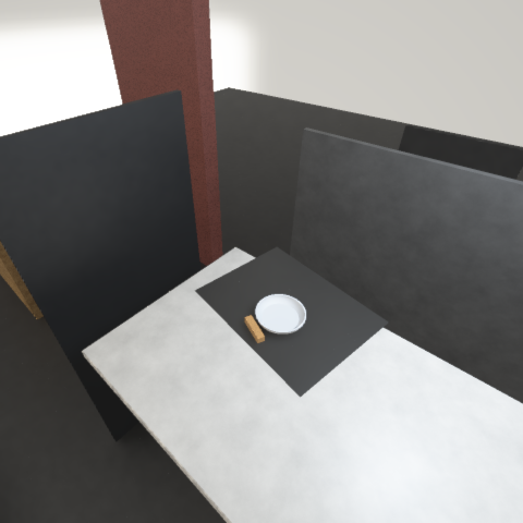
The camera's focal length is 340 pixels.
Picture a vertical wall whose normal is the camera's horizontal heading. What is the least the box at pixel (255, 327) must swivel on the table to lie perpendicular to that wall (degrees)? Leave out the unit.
29
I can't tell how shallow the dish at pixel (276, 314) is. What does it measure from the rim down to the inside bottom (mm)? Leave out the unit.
20
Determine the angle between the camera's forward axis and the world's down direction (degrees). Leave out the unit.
50
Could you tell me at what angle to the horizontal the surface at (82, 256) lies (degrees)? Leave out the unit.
90
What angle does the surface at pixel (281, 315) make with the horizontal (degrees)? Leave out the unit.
0
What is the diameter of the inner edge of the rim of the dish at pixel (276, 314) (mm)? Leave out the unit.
124
